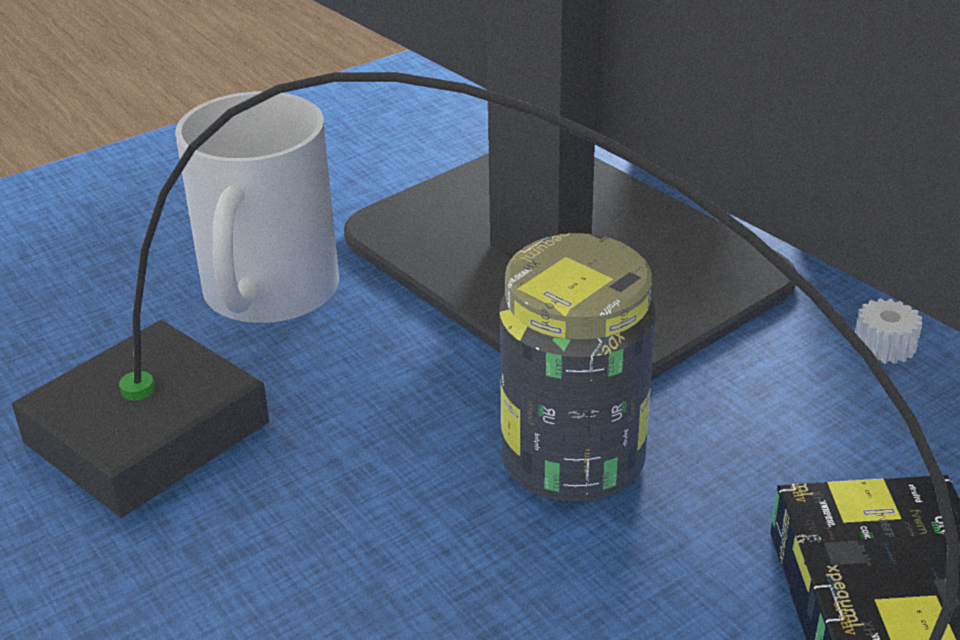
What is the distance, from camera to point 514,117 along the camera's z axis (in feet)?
2.268

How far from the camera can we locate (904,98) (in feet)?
1.748

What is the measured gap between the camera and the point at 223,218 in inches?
25.59

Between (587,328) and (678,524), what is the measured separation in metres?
0.108

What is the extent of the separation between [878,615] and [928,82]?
8.07 inches

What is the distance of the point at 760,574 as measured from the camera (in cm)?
56.6

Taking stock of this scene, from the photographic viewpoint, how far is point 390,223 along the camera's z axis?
2.549 feet

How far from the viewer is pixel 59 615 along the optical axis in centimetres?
55.5

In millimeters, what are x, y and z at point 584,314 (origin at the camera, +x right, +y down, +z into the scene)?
(42, -2, 539)

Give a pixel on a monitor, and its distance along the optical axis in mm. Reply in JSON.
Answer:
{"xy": [707, 108], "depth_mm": 619}

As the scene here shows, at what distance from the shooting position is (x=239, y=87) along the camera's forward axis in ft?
8.950

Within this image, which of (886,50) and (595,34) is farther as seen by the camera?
(595,34)

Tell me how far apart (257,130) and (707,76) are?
254 mm

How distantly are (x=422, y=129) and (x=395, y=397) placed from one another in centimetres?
27.7

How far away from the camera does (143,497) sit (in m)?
0.603

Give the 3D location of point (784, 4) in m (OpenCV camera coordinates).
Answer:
(0.127, -0.131, 0.560)

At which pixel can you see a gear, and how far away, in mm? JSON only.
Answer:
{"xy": [889, 329], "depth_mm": 672}

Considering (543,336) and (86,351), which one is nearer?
(543,336)

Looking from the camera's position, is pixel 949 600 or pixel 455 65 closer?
pixel 949 600
